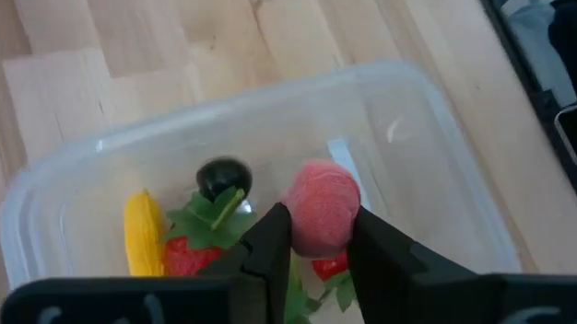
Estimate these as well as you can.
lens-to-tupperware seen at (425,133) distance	20 centimeters
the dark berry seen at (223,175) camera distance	14 centimeters
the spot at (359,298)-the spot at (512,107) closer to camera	The spot at (359,298)
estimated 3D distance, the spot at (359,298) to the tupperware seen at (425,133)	14 centimeters
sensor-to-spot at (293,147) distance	18 centimeters
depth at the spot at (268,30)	19 centimeters
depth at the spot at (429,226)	18 centimeters
